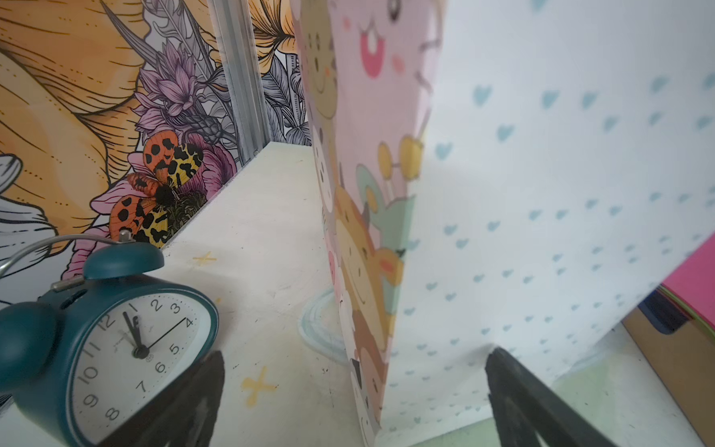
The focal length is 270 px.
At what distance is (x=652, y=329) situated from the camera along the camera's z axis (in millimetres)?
198

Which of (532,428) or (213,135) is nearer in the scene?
(532,428)

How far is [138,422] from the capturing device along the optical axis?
0.07m

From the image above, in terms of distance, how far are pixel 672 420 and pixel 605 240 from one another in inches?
8.42

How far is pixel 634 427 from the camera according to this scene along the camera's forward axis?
0.18 m

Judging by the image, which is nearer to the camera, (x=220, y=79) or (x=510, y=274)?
(x=510, y=274)

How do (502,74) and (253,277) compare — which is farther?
(253,277)

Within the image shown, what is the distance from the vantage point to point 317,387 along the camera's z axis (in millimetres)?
187

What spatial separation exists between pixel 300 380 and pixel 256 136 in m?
0.38

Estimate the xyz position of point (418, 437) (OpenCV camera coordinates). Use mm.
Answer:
(34, 113, 155)

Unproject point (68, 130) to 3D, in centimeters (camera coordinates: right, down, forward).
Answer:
(-25.0, -7.5, 23.0)

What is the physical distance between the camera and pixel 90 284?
14.5 cm

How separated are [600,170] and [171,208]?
0.40 meters

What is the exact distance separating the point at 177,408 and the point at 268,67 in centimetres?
45.5

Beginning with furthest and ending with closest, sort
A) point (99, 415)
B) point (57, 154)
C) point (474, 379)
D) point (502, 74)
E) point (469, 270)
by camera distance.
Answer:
point (57, 154) → point (99, 415) → point (474, 379) → point (469, 270) → point (502, 74)

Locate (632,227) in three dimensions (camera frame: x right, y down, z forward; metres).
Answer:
(0.072, 0.001, 0.071)

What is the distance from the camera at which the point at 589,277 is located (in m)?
0.08

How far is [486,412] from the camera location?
0.16 m

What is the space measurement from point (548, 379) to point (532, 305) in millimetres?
90

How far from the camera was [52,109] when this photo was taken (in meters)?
0.22

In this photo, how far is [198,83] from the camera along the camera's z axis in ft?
1.16

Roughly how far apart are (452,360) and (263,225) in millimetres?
268

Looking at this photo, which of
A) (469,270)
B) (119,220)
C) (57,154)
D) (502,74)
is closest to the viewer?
(502,74)
